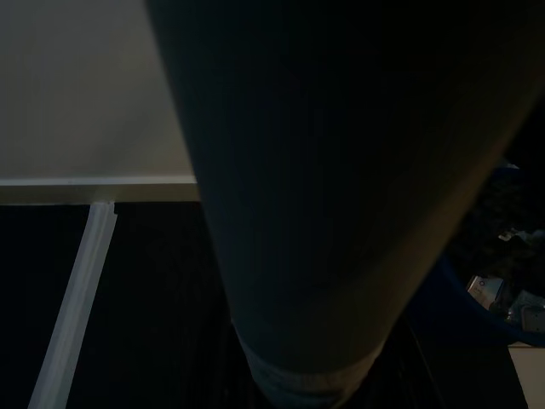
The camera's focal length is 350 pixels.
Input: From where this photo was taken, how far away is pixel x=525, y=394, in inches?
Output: 25 inches.
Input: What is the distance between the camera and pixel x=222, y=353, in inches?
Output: 3 inches or so.
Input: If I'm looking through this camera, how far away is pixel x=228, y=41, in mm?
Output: About 39 millimeters.
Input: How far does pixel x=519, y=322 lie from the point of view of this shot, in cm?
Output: 53 centimeters or so.
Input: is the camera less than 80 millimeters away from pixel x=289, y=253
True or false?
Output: true
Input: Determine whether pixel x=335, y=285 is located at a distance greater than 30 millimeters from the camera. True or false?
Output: true
